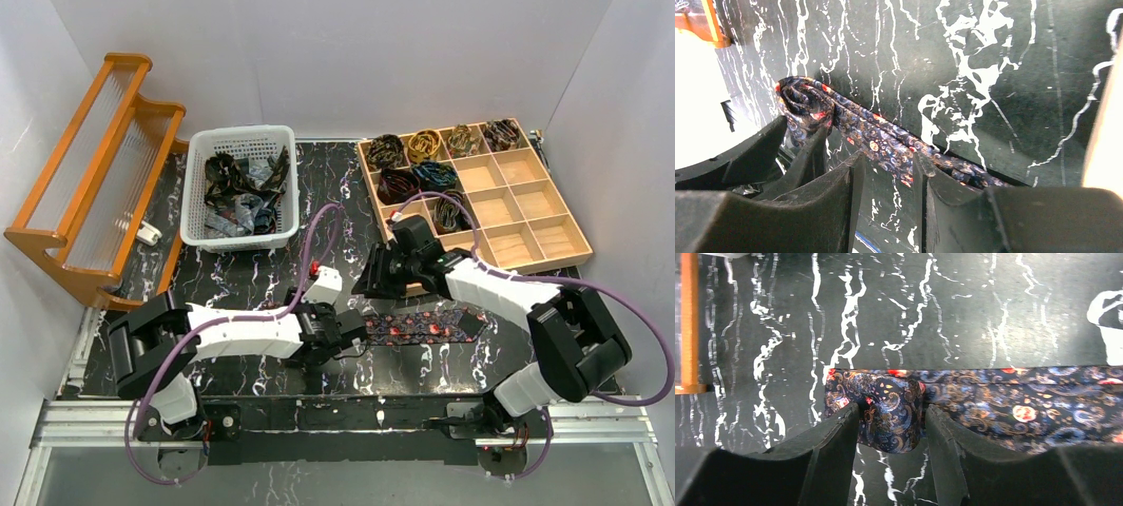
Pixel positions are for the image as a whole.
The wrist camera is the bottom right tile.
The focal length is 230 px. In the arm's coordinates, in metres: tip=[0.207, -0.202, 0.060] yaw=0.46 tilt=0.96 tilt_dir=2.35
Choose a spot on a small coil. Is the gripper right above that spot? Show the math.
Small coil: at (889, 416)
Where the gripper would land: (890, 408)
Gap right in the image ≈ 0.008 m
Gap up in the image ≈ -0.003 m
Image right, in the arm's axes = (cos(yaw), sin(yaw)) = (cos(0.46), sin(0.46)) = (0.896, 0.444)
Image up, in the arm's axes = (-sin(yaw), cos(yaw)) = (-0.444, 0.896)
Move = gap right × image right + gap up × image up = 0.008 × (0.896, 0.444) + (-0.003) × (-0.444, 0.896) = (0.009, 0.001) m
Target = tip + move = (0.207, -0.202) + (0.009, 0.001) = (0.216, -0.201) m
Length of the move = √(0.009² + 0.001²) = 0.009 m
Lined up (within 0.02 m)? 0.009 < 0.02, so yes
